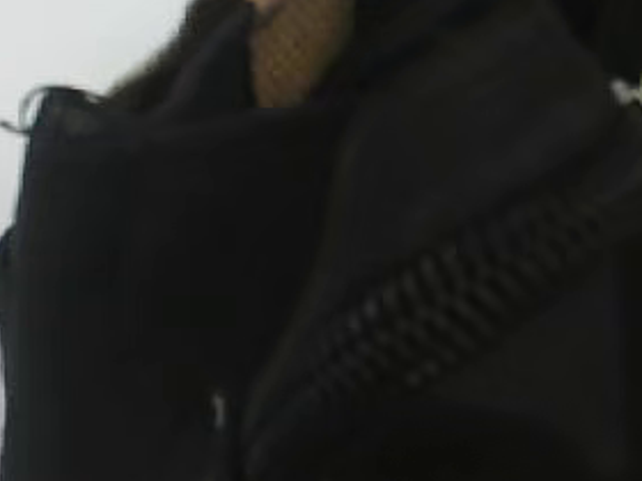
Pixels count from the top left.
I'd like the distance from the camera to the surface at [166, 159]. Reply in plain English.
Seen from the camera, the surface at [166, 159] lies at a depth of 12.9 centimeters.
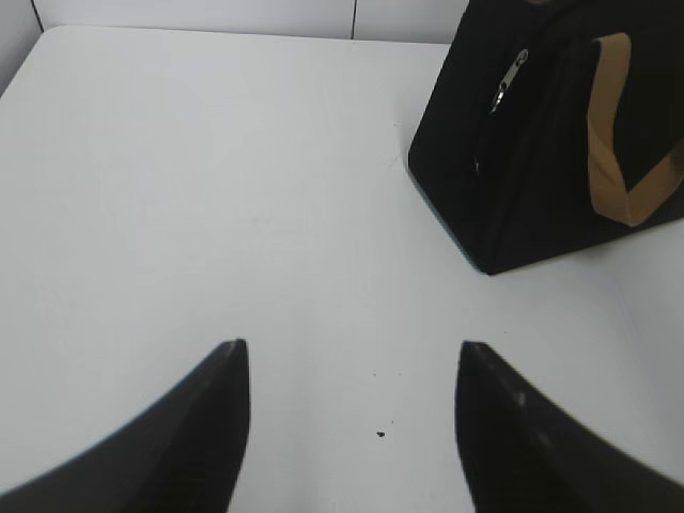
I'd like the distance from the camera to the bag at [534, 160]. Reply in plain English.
Seen from the camera, the bag at [534, 160] lies at a depth of 36.1 centimeters.
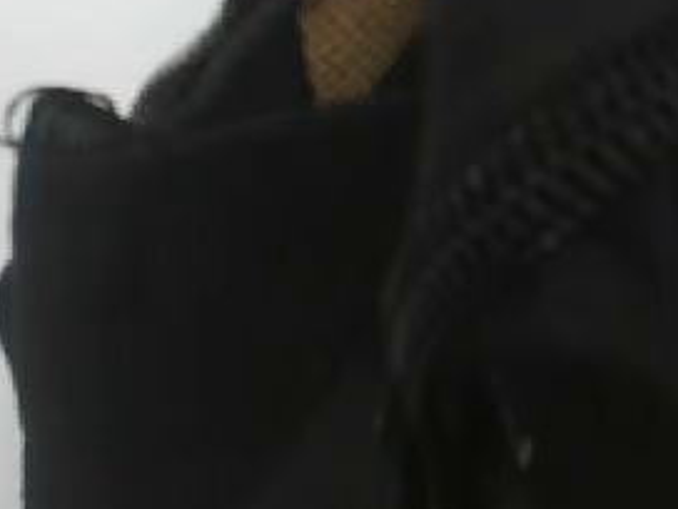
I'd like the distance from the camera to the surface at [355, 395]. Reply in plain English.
Seen from the camera, the surface at [355, 395] lies at a depth of 10.2 centimeters.
